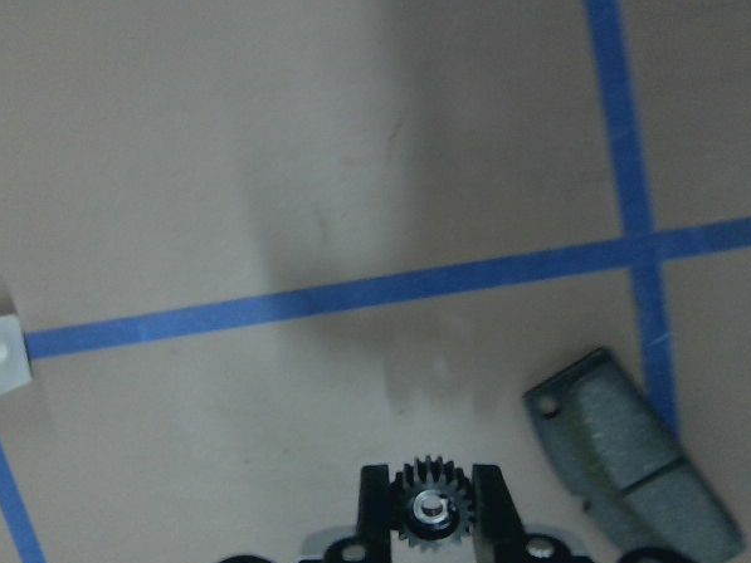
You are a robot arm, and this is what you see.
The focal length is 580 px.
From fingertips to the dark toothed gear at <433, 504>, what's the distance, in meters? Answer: ~0.009 m
